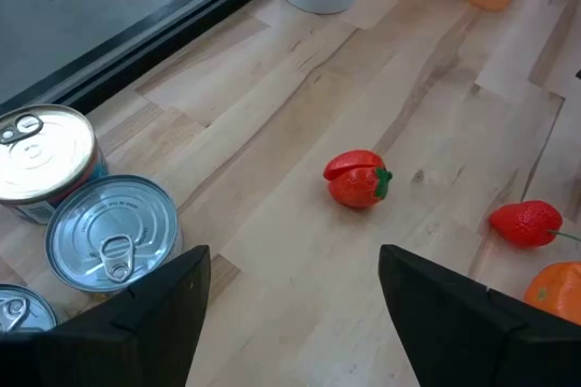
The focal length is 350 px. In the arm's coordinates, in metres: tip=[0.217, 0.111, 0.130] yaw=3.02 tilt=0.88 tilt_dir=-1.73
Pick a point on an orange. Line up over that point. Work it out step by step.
Orange: pixel (567, 289)
Where the gripper would land: (271, 334)
Error right in the picture ≈ 0.183 m
Error up in the picture ≈ 0.020 m
Picture right, in the arm's axes = (cos(yaw), sin(yaw)) = (cos(3.02), sin(3.02)) = (-0.993, 0.121)
Picture up, in the arm's axes = (-sin(yaw), cos(yaw)) = (-0.121, -0.993)
Move = error right × picture right + error up × picture up = 0.183 × (-0.993, 0.121) + 0.020 × (-0.121, -0.993) = (-0.184, 0.002) m
New position = tip + move = (0.217, 0.111) + (-0.184, 0.002) = (0.033, 0.113) m
Distance to move = √((-0.184)² + 0.002²) = 0.184 m
Already lined up (within 0.02 m)? 0.184 ≥ 0.02, so no
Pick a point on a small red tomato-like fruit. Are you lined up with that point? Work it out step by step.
Small red tomato-like fruit: pixel (356, 159)
Where the gripper would land: (271, 334)
Error right in the picture ≈ 0.063 m
Error up in the picture ≈ 0.121 m
Picture right, in the arm's axes = (cos(yaw), sin(yaw)) = (cos(3.02), sin(3.02)) = (-0.993, 0.121)
Picture up, in the arm's axes = (-sin(yaw), cos(yaw)) = (-0.121, -0.993)
Move = error right × picture right + error up × picture up = 0.063 × (-0.993, 0.121) + 0.121 × (-0.121, -0.993) = (-0.077, -0.113) m
New position = tip + move = (0.217, 0.111) + (-0.077, -0.113) = (0.140, -0.002) m
Distance to move = √((-0.077)² + (-0.113)²) = 0.137 m
Lined up (within 0.02 m)? 0.137 ≥ 0.02, so no
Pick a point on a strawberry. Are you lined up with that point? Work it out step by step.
Strawberry: pixel (526, 220)
Where the gripper would land: (271, 334)
Error right in the picture ≈ 0.190 m
Error up in the picture ≈ 0.077 m
Picture right, in the arm's axes = (cos(yaw), sin(yaw)) = (cos(3.02), sin(3.02)) = (-0.993, 0.121)
Picture up, in the arm's axes = (-sin(yaw), cos(yaw)) = (-0.121, -0.993)
Move = error right × picture right + error up × picture up = 0.190 × (-0.993, 0.121) + 0.077 × (-0.121, -0.993) = (-0.198, -0.053) m
New position = tip + move = (0.217, 0.111) + (-0.198, -0.053) = (0.019, 0.058) m
Distance to move = √((-0.198)² + (-0.053)²) = 0.205 m
Lined up (within 0.02 m)? 0.205 ≥ 0.02, so no
